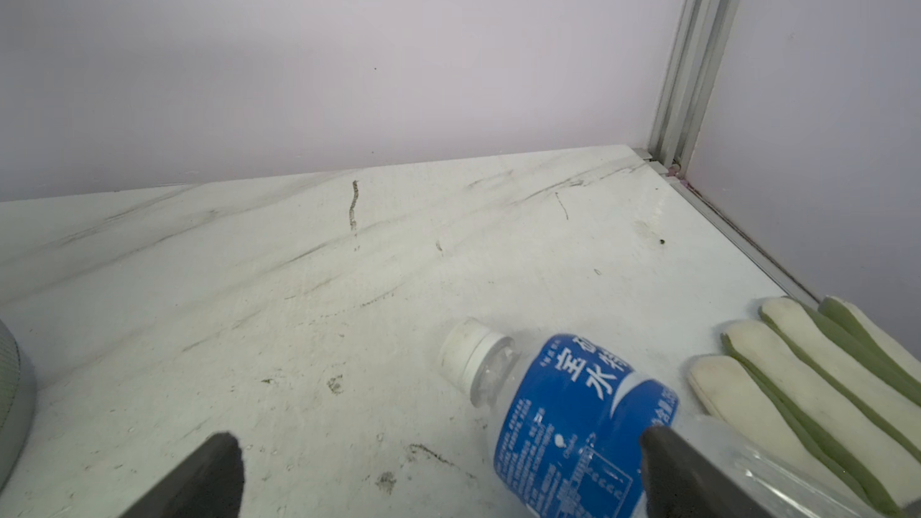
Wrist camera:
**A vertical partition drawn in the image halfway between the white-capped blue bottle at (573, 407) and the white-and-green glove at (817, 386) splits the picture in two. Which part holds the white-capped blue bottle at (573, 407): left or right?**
left

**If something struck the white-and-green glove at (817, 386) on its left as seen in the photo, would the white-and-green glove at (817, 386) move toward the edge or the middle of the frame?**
the edge

